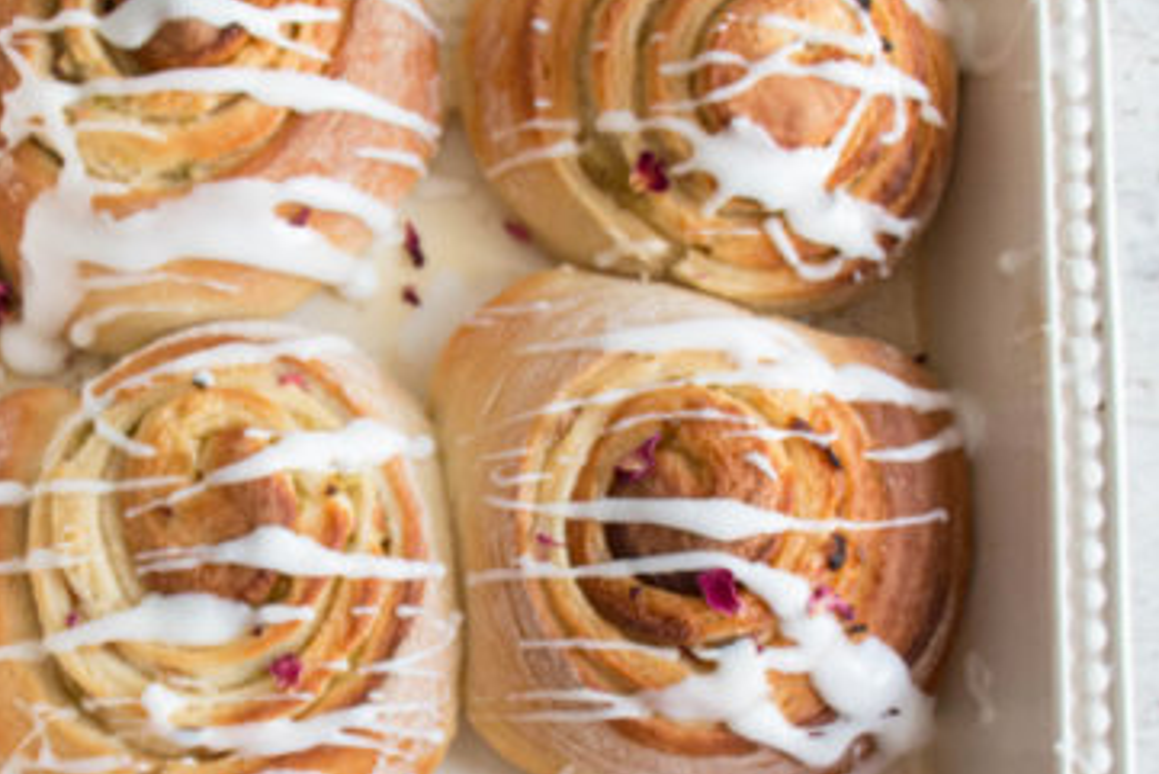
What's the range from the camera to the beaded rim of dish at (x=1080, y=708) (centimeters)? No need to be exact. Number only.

47

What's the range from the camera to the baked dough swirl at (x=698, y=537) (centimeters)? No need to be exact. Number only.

49

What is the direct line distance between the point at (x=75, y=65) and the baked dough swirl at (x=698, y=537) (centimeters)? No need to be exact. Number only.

15

